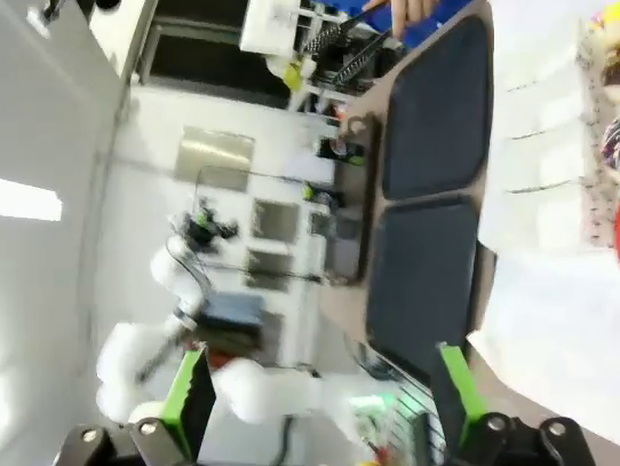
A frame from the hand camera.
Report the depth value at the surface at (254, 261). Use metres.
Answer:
about 4.738 metres
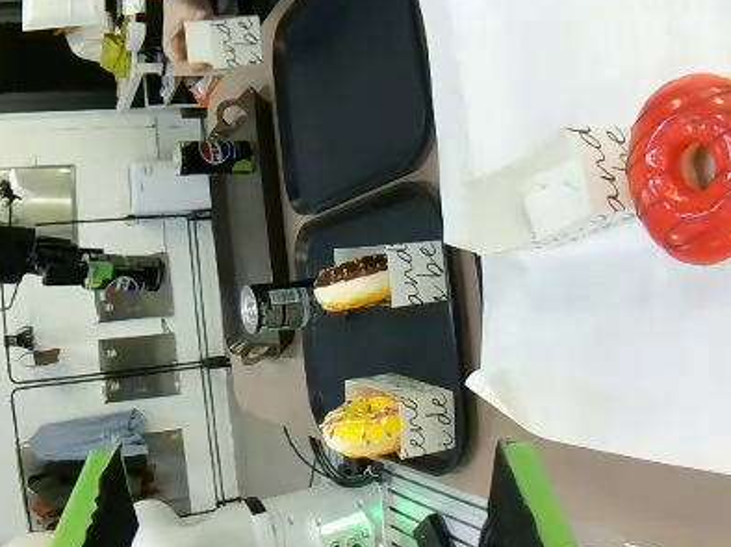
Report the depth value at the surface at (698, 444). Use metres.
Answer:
about 0.348 metres
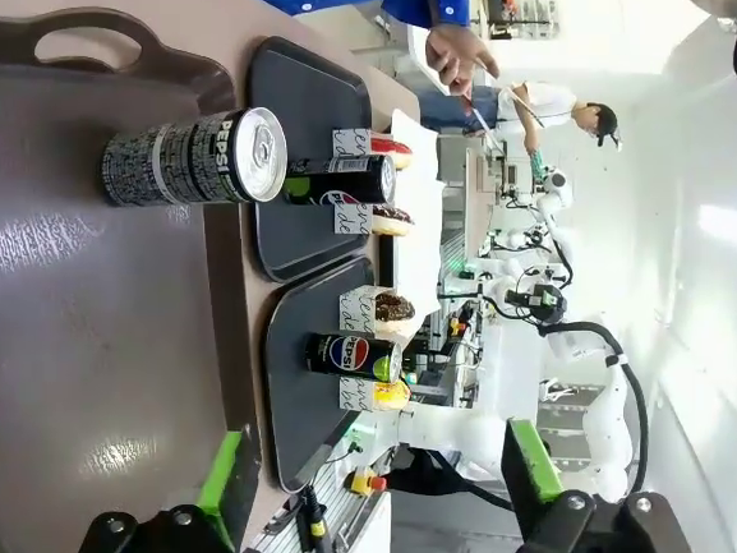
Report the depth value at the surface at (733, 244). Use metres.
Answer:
about 2.268 metres
